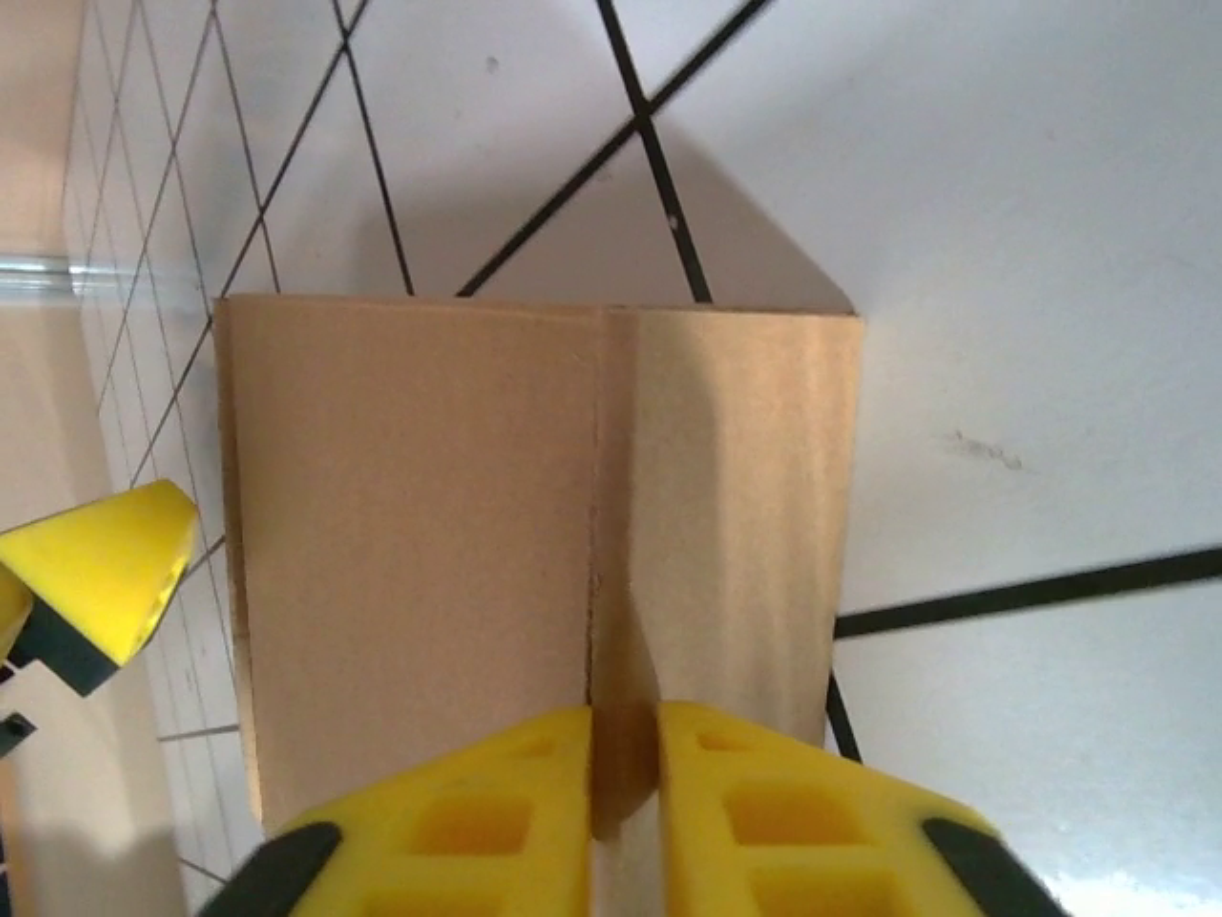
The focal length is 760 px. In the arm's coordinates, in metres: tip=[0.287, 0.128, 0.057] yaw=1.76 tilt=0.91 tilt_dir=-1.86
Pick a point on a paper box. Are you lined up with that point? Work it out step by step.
Paper box: at (438, 533)
Where the gripper would land, going straight down: (771, 685)
Error right in the picture ~ -0.038 m
Error up in the picture ~ 0.023 m
Picture right, in the arm's axes = (cos(yaw), sin(yaw)) = (cos(1.76), sin(1.76)) = (-0.188, 0.982)
Picture up, in the arm's axes = (-sin(yaw), cos(yaw)) = (-0.982, -0.188)
Move = error right * picture right + error up * picture up = -0.038 * (-0.188, 0.982) + 0.023 * (-0.982, -0.188) = (-0.015, -0.042) m
New position = tip + move = (0.287, 0.128) + (-0.015, -0.042) = (0.272, 0.086) m
Distance to move = sqrt((-0.015)**2 + (-0.042)**2) = 0.045 m
Lined up (within 0.02 m)? 0.045 >= 0.02, so no
